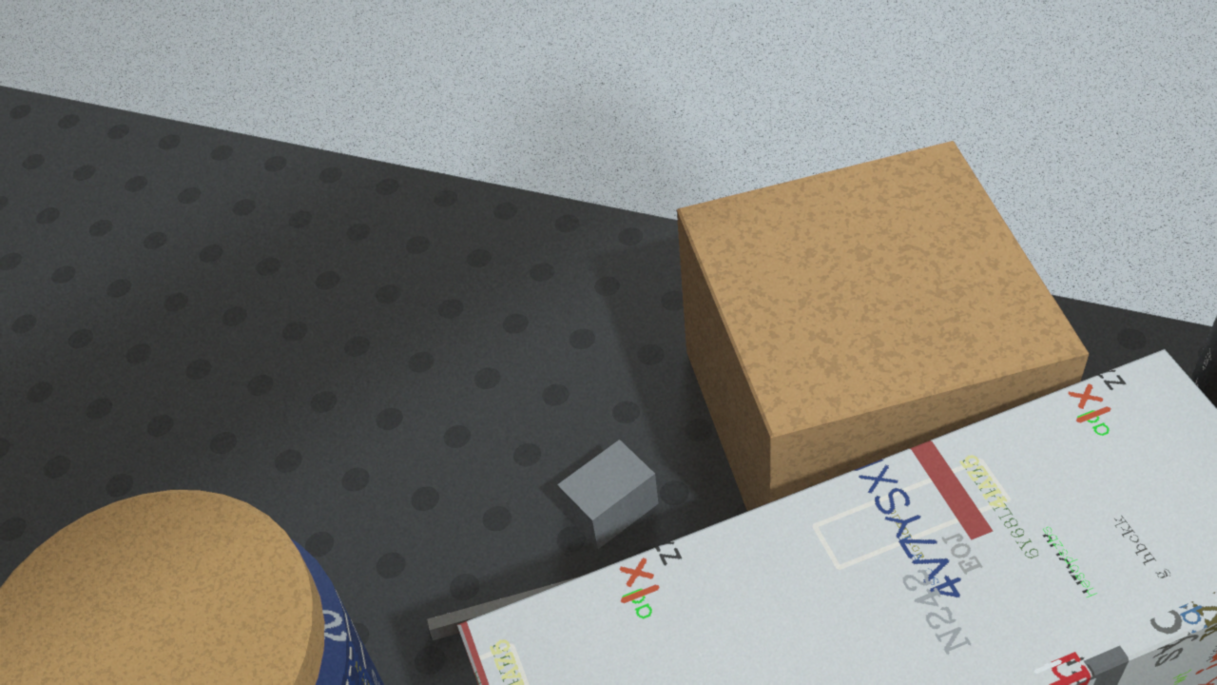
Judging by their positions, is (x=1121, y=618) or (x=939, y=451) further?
(x=939, y=451)

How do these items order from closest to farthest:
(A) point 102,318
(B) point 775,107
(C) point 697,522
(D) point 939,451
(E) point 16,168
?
(D) point 939,451, (C) point 697,522, (A) point 102,318, (E) point 16,168, (B) point 775,107

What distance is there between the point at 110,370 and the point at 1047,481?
33.5 centimetres

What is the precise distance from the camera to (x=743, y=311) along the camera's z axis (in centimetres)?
38.9

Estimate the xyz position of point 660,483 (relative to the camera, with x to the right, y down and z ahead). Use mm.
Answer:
(17, 47, 441)

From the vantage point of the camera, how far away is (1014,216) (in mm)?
1442

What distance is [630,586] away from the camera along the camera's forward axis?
0.333m

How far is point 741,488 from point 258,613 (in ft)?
0.586

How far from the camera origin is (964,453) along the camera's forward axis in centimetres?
34.9

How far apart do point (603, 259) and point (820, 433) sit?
0.539 feet

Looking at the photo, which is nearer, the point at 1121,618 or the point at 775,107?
the point at 1121,618

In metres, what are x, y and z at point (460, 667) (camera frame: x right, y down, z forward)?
(-0.045, 0.099, 0.406)

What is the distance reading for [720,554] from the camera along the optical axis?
33.7cm

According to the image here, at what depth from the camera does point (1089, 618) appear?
317 mm

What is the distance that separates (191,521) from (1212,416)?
0.262m

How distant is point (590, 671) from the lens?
0.320 meters

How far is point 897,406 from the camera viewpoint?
0.365 meters

